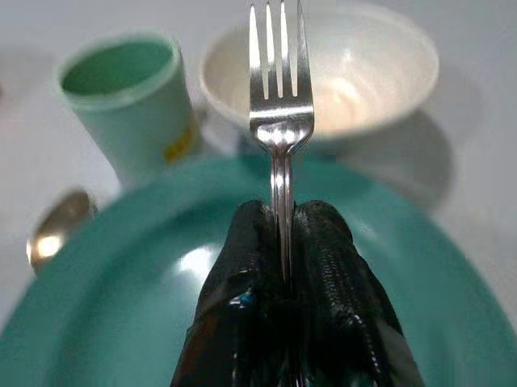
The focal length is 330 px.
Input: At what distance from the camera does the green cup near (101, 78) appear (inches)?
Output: approximately 9.5 inches
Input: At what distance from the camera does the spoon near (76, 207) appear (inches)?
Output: approximately 9.4 inches
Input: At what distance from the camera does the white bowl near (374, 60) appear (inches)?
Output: approximately 10.2 inches
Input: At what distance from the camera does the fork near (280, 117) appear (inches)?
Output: approximately 4.8 inches
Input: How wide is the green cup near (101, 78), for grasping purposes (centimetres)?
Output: approximately 7.6 centimetres
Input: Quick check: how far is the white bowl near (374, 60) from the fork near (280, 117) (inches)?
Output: approximately 7.0 inches
